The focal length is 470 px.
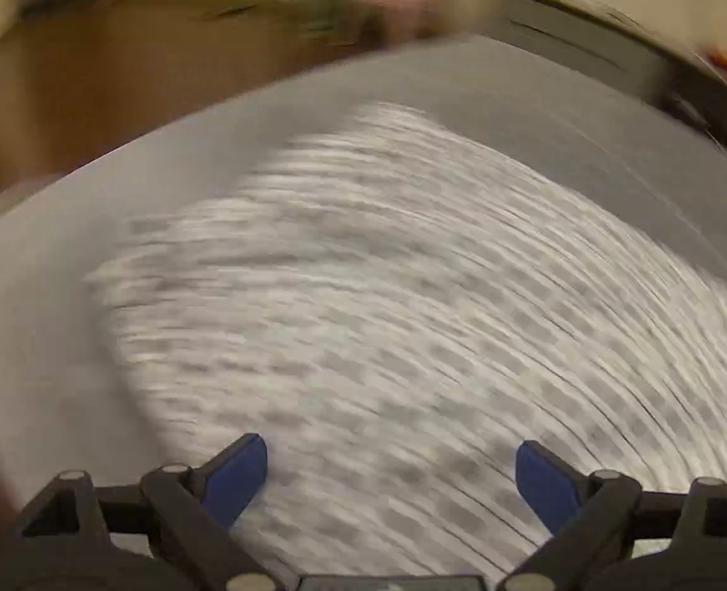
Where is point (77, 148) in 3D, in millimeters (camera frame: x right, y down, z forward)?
(-1008, -541, 1412)

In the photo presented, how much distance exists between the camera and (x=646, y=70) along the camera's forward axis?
1.14 m

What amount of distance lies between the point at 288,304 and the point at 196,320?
0.04 meters

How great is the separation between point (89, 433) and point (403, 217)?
0.577 ft

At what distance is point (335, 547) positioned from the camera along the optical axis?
131 millimetres

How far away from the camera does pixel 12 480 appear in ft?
0.42

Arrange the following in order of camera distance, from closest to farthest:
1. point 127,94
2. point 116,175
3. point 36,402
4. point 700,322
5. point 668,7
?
point 36,402
point 700,322
point 116,175
point 668,7
point 127,94

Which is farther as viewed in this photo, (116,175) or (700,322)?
(116,175)

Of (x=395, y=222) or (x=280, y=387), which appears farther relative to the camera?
(x=395, y=222)

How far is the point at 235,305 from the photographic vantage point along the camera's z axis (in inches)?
7.71

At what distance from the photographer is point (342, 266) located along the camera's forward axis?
21.4cm

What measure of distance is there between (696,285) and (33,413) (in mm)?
341

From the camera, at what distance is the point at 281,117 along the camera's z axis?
0.32m

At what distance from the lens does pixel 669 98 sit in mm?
1235

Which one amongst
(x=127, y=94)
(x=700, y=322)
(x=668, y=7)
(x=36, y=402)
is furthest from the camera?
(x=127, y=94)

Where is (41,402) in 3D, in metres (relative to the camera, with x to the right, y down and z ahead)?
(-0.127, 0.038, 0.153)

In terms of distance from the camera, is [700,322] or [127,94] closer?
[700,322]

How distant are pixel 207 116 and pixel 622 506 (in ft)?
1.10

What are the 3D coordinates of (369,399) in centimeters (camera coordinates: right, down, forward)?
(0.2, 3.7, 16.8)

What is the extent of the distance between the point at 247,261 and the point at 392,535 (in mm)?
134

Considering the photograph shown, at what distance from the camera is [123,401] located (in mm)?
159

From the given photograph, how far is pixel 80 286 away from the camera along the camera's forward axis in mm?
197

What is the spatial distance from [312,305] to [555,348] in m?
0.10
